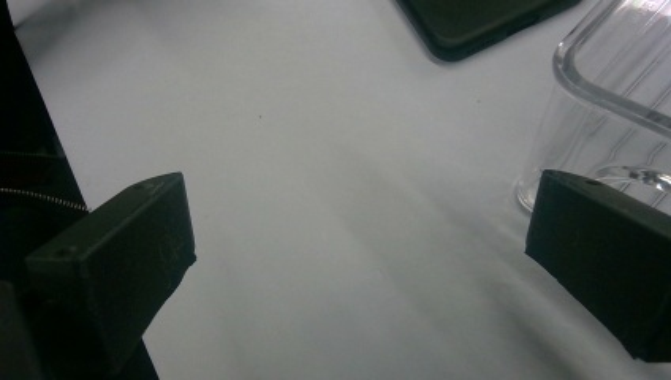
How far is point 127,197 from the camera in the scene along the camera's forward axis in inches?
2.93

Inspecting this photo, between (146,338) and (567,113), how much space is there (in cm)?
21.0

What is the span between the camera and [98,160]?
0.221 m

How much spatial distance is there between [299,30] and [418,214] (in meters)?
0.138

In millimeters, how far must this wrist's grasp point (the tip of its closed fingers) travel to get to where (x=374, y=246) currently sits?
36

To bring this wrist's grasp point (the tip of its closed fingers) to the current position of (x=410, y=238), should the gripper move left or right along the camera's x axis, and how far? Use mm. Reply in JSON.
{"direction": "right", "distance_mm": 22}

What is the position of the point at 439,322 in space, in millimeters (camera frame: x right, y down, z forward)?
(38, 48, 125)

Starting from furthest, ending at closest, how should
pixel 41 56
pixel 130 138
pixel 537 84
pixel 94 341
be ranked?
pixel 41 56, pixel 130 138, pixel 537 84, pixel 94 341

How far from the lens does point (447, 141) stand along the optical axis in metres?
0.151

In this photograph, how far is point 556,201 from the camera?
0.076 m

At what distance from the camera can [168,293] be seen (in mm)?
78

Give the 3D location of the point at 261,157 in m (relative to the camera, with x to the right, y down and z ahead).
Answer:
(-0.038, -0.017, 0.180)

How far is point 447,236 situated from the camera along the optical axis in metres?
0.136

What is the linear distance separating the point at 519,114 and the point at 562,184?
3.27 inches

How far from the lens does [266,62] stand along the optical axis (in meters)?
0.207

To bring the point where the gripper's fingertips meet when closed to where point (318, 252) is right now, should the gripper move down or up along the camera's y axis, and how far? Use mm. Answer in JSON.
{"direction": "down", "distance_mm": 21}

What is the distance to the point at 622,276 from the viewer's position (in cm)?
6.5

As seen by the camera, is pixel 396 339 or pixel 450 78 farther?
pixel 450 78

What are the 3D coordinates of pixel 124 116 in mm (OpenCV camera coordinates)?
(-142, -50, 231)

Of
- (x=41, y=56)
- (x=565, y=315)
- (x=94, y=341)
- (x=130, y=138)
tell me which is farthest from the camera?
(x=41, y=56)

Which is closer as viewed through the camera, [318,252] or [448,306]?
[448,306]

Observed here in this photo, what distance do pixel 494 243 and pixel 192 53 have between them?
222 millimetres

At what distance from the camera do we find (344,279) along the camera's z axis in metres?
0.142

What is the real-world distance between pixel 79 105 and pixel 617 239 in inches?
12.39

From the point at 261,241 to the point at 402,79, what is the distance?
10.5cm

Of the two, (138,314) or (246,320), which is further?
(246,320)

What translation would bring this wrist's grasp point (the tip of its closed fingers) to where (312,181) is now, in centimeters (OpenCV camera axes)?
(-2.0, -1.1, 5.3)
